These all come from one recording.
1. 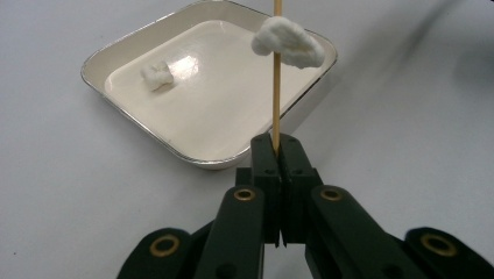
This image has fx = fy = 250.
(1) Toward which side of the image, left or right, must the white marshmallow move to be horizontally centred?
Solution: right
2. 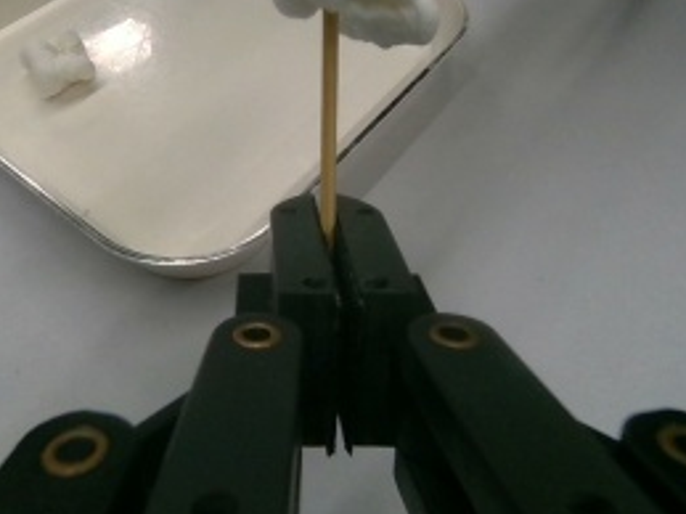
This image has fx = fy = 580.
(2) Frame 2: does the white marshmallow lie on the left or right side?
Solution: left
